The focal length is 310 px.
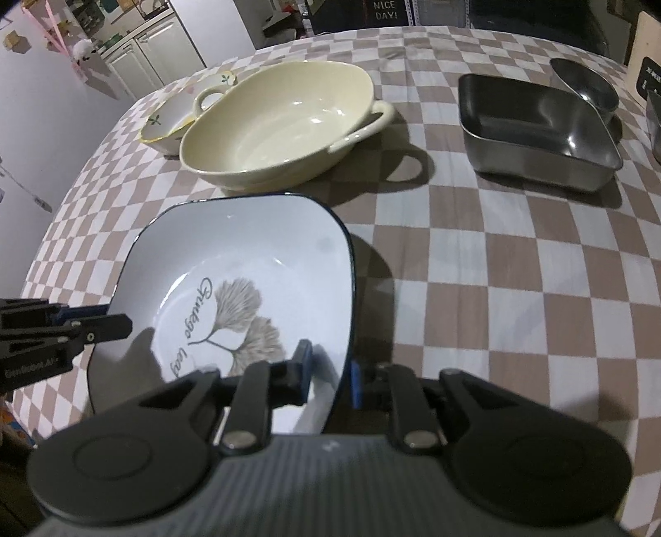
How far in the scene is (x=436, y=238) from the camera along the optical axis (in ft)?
0.648

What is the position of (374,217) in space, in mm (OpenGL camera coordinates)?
(32, 46, -217)

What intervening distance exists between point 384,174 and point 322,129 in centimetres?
9.4

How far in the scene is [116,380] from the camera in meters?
0.173

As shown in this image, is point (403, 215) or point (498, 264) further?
point (403, 215)

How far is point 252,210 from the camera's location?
184 mm

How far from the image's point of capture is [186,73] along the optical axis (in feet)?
6.128

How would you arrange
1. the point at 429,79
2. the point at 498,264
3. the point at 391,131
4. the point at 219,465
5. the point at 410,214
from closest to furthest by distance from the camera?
the point at 219,465, the point at 498,264, the point at 410,214, the point at 391,131, the point at 429,79

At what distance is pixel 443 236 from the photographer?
19.7 centimetres

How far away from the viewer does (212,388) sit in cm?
7.7

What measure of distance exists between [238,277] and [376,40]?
43.7cm

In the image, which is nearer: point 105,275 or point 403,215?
point 403,215

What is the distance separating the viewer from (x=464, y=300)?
0.575ft

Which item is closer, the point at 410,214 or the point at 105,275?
the point at 410,214

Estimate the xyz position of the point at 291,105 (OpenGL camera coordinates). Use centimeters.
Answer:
(-4.4, 19.9, -30.5)

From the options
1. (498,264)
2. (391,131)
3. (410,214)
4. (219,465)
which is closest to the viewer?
(219,465)

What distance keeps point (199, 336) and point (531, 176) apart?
27.0 cm

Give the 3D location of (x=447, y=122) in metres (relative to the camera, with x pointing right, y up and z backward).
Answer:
(0.112, 0.151, -0.248)

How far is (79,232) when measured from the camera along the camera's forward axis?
333 millimetres

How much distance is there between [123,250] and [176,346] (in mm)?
165

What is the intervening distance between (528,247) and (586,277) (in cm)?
5.0

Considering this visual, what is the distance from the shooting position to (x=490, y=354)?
6.19 inches

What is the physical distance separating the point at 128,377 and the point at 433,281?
218 millimetres
